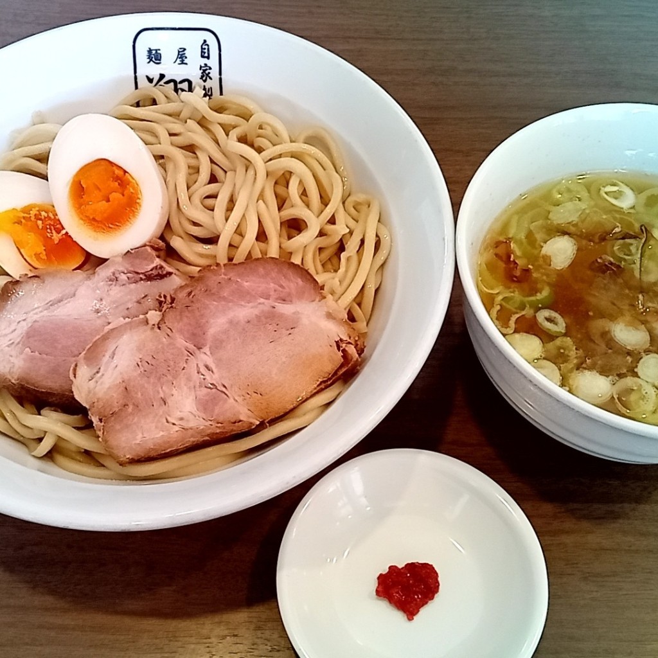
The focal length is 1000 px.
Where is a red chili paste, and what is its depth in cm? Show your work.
Location: (409, 586)
Edge pixels: (375, 593), (438, 581)
Size in pixels = sqrt((438 - 375)**2 + (593 - 581)**2) = 64 px
True size ~ 2.2 cm
Depth = focal length * true size / size in pixels = 1000 * 2.2 / 64 = 34.4 cm
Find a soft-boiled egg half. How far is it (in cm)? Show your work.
Location: (106, 185)
Edge pixels: (76, 116), (132, 248)
Size in pixels = sqrt((132 - 76)**2 + (248 - 116)**2) = 143 px
True size ~ 5.6 cm
Depth = focal length * true size / size in pixels = 1000 * 5.6 / 143 = 39.2 cm
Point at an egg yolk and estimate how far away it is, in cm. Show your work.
Location: (105, 196)
Edge pixels: (85, 164), (124, 228)
Size in pixels = sqrt((124 - 85)**2 + (228 - 164)**2) = 75 px
True size ~ 2.9 cm
Depth = focal length * true size / size in pixels = 1000 * 2.9 / 75 = 38.7 cm
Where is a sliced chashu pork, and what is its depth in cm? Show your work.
Location: (213, 360)
Edge pixels: (88, 410), (341, 309)
Size in pixels = sqrt((341 - 88)**2 + (410 - 309)**2) = 272 px
True size ~ 9.6 cm
Depth = focal length * true size / size in pixels = 1000 * 9.6 / 272 = 35.3 cm
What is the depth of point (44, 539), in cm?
35.5
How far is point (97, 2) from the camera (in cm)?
49.4
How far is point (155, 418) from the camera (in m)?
0.343
